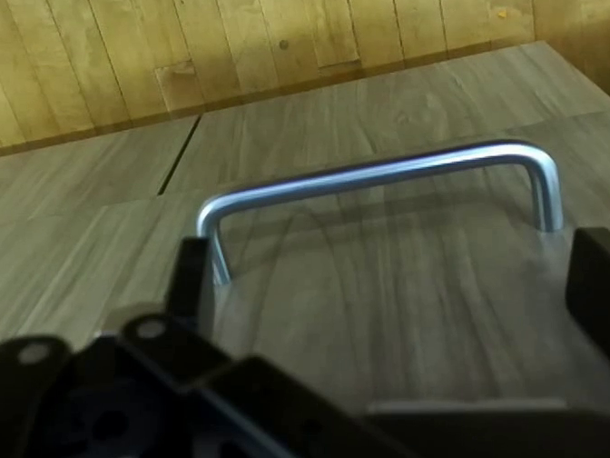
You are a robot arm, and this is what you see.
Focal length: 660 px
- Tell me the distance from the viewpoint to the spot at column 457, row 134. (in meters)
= 0.613
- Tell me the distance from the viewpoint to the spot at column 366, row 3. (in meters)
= 0.861
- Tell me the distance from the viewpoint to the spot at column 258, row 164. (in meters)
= 0.662
